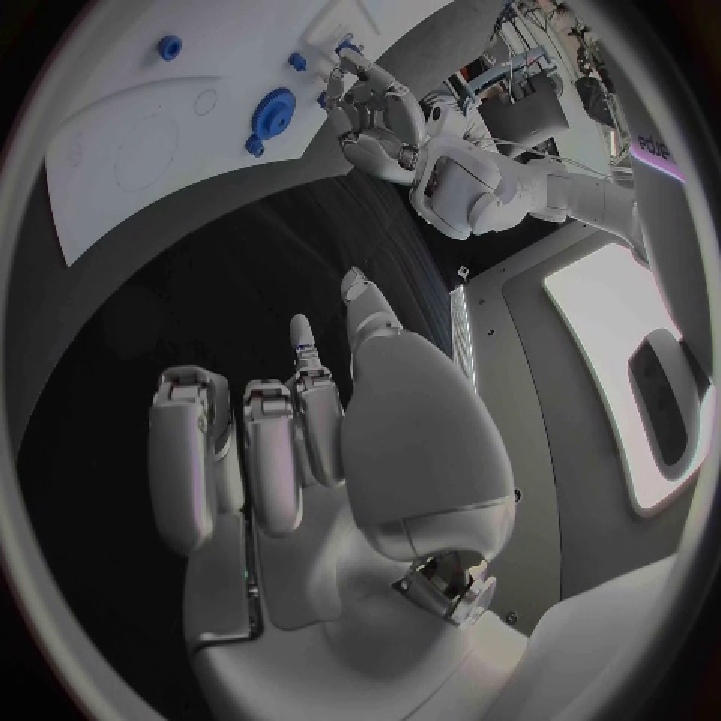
Prompt: Estimate depth: the spot at pixel (520, 373). Give it in m.
Response: 1.38

Prompt: What's the distance from my viewpoint to the spot at pixel (218, 212) in m?
Response: 0.26

Prompt: Depth estimate for the spot at pixel (481, 386), please. Give it in m.
Response: 1.61

Prompt: Is the spot at pixel (520, 364) set back farther from the camera than the spot at pixel (487, 278)? Yes or no?
Response: no

Prompt: Could you estimate how far the spot at pixel (523, 365) is from the camera in m?
Response: 1.39

Prompt: Determine whether the spot at pixel (299, 181) is positioned at a distance of less than 0.7 m from the camera. Yes or no?
Response: yes

